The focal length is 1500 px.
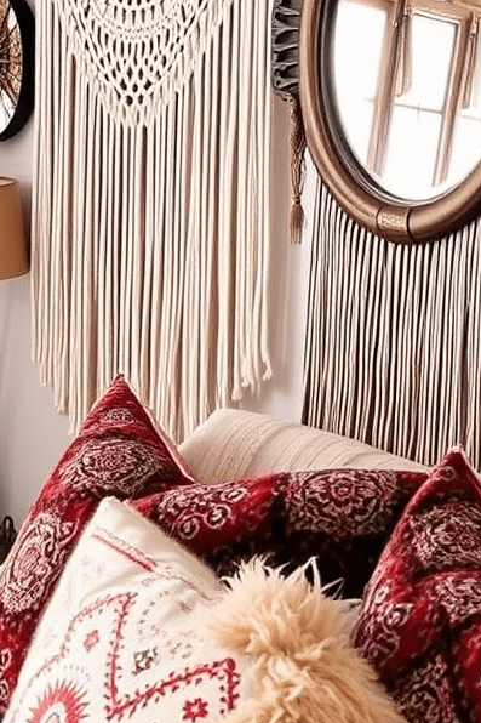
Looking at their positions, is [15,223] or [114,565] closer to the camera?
[114,565]

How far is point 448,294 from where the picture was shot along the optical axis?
2.52m

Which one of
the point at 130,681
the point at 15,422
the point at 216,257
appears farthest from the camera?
the point at 15,422

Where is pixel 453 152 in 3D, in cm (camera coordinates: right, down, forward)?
(35, -35, 251)

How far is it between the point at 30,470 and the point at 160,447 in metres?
1.56

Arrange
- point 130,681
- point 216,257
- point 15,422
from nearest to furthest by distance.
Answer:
point 130,681 → point 216,257 → point 15,422

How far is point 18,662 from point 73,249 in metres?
1.48

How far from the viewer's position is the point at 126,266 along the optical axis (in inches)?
122

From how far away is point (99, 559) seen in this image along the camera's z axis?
1695 mm

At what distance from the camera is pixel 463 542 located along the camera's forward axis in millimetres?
1537

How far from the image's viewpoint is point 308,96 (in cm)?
268

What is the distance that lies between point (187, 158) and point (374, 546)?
1430 millimetres

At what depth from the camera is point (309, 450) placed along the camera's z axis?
2.10 meters

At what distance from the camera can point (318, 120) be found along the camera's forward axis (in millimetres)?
2670

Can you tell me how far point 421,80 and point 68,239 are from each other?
98 centimetres

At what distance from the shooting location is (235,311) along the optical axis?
114 inches

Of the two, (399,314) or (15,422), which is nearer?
(399,314)

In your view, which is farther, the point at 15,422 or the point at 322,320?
the point at 15,422

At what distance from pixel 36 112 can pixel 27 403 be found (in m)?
0.69

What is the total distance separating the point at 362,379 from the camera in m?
2.68

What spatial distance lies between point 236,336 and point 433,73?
657 millimetres

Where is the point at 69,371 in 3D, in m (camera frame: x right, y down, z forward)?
(-0.37, 0.02, 3.25)

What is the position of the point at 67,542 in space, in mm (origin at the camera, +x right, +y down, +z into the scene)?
(-215, 224, 1855)
